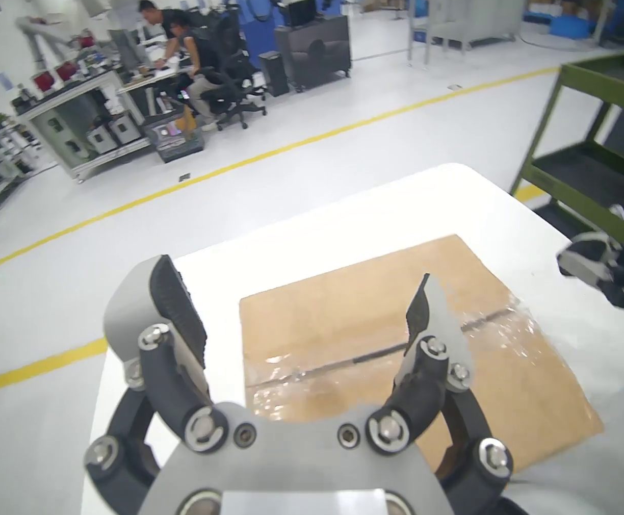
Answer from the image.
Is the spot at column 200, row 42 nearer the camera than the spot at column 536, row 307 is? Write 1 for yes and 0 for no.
0
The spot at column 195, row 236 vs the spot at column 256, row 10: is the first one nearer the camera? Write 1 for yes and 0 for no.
1
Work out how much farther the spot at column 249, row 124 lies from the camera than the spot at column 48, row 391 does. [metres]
1.76 m
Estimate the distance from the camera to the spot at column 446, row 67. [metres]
2.94 m
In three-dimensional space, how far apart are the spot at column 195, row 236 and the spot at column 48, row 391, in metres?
1.16 m
